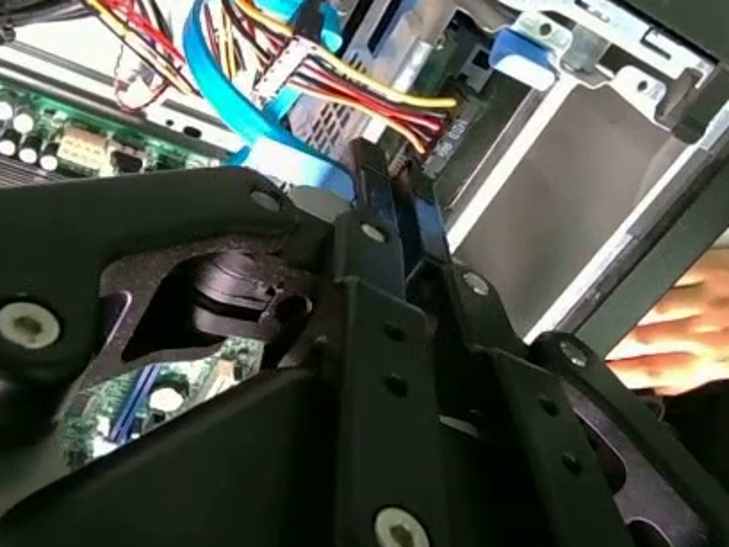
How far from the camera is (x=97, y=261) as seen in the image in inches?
3.19

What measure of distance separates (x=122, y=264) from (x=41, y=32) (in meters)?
0.26

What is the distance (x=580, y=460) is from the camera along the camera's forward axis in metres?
0.09

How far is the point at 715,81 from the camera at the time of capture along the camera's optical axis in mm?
184

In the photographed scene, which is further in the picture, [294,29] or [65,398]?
[294,29]

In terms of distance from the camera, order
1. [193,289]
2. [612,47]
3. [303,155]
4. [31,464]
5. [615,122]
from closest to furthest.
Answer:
[31,464] < [193,289] < [303,155] < [612,47] < [615,122]

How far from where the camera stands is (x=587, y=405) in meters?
0.12

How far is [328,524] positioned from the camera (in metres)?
0.07

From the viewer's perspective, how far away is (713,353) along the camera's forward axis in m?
0.46

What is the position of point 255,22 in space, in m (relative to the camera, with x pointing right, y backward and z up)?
(-0.025, -0.160, 0.059)

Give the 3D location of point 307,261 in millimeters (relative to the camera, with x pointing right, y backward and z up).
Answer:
(-10, -119, 2)

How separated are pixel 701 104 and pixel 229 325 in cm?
14.5

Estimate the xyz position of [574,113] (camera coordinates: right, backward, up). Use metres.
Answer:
(0.081, -0.275, 0.063)

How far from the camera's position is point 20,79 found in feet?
0.97

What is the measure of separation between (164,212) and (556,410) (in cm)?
6.0

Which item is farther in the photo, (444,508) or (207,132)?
(207,132)

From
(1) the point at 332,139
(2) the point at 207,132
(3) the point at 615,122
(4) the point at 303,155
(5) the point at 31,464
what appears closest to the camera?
(5) the point at 31,464

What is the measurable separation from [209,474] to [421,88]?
144 mm

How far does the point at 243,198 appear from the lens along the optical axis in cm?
11.0

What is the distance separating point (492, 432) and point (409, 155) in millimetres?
117

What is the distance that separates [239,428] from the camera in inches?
3.08

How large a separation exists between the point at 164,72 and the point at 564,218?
154mm

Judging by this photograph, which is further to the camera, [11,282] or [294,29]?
[294,29]
